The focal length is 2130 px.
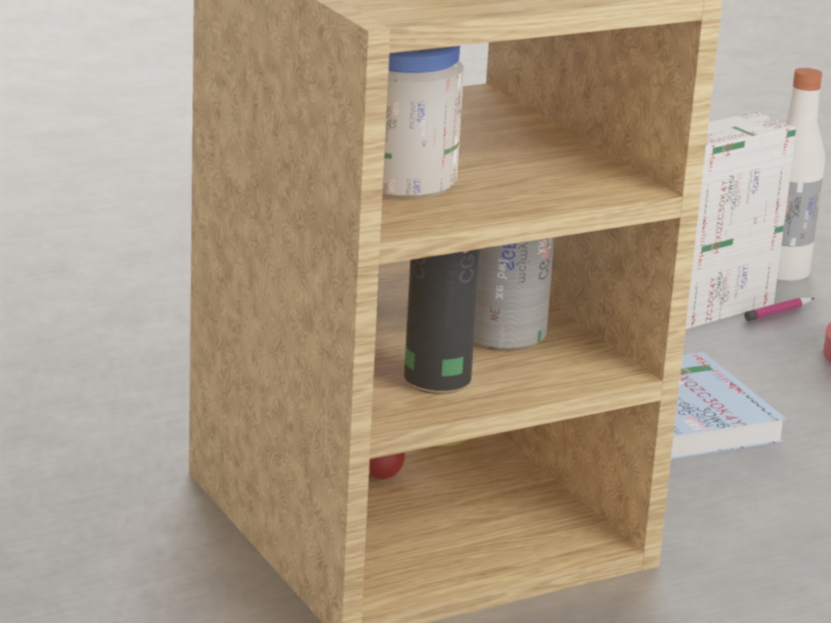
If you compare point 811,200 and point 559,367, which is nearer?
point 559,367

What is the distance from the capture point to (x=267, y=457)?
1.709 m

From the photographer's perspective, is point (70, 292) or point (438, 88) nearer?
point (438, 88)

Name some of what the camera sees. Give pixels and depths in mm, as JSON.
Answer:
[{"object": "pen", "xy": [776, 308], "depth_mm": 2260}, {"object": "can", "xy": [441, 321], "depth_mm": 1618}]

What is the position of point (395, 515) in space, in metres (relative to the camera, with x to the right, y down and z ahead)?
(-0.017, 0.171, 1.789)

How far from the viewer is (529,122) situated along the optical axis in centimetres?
177.5

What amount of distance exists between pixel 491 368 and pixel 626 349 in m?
0.117

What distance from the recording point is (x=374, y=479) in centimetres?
184.5

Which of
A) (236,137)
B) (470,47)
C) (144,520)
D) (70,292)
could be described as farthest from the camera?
(470,47)

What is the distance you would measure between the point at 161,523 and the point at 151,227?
677mm

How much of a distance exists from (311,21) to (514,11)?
145mm

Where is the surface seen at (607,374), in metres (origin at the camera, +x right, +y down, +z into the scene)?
(0.153, 0.050, 1.698)

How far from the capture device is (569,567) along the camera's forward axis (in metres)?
1.725

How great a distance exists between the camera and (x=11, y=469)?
1.863 meters

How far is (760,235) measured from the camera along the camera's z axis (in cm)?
223.8

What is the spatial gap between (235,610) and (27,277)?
2.294 feet

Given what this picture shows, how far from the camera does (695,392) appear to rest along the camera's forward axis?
202.3cm

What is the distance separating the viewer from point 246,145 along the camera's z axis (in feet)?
5.422
